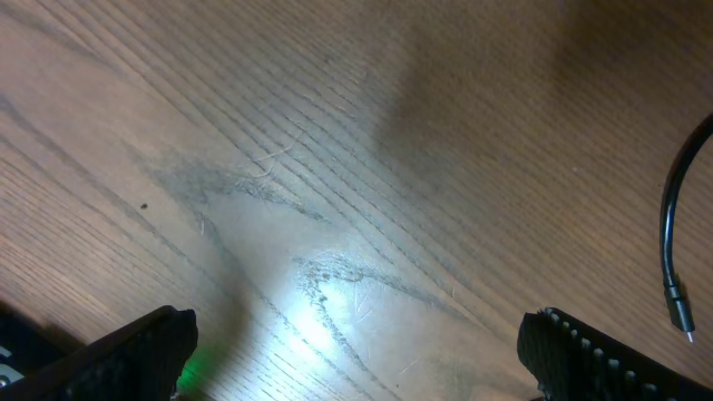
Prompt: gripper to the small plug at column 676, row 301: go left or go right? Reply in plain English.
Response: It's right for the small plug at column 676, row 301.

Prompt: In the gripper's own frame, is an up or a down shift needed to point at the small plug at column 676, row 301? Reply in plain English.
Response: Move down.

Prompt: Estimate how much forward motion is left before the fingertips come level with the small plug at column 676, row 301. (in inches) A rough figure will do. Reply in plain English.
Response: 3 inches.

